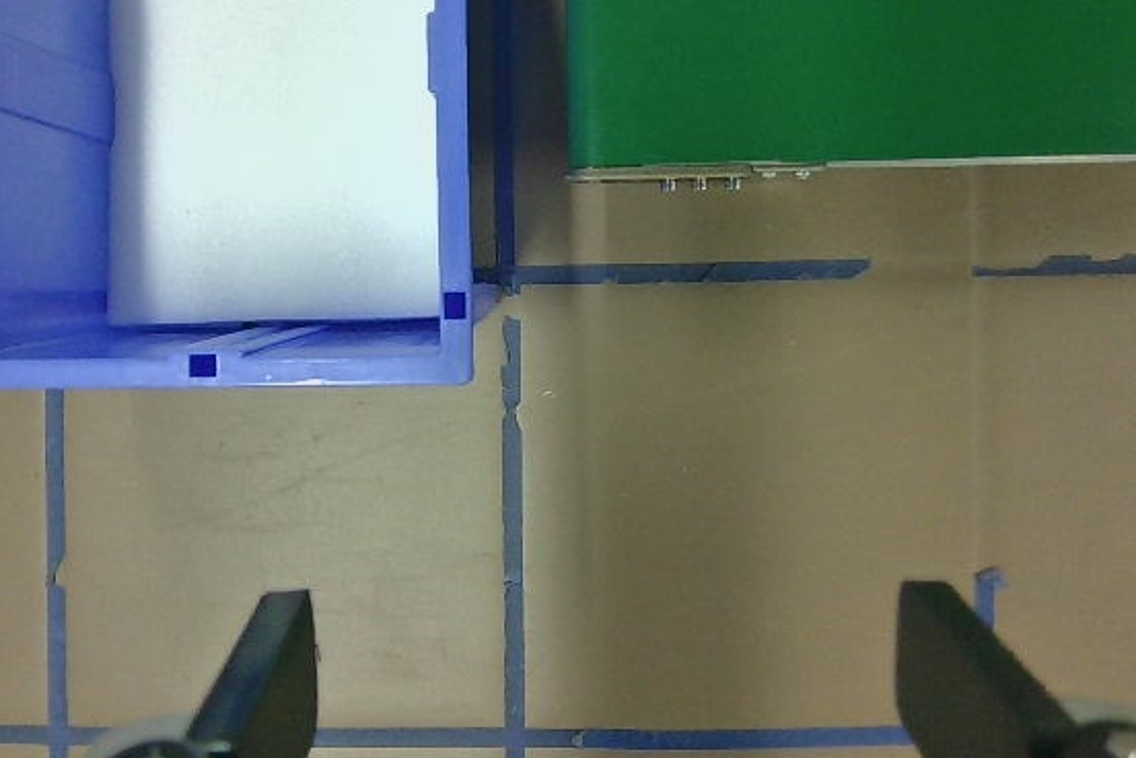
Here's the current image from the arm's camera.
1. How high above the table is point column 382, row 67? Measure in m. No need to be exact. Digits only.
0.03
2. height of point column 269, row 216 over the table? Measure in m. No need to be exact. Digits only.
0.03
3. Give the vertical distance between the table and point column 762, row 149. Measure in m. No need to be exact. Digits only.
0.07
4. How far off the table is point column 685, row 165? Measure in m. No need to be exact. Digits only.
0.07
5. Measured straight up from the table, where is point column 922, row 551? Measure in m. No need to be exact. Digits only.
0.00
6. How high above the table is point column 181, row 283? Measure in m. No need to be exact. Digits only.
0.03
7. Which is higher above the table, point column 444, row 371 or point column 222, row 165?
point column 444, row 371
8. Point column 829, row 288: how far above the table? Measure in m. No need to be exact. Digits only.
0.00
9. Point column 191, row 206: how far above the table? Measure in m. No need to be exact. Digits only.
0.03
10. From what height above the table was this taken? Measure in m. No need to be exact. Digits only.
0.49
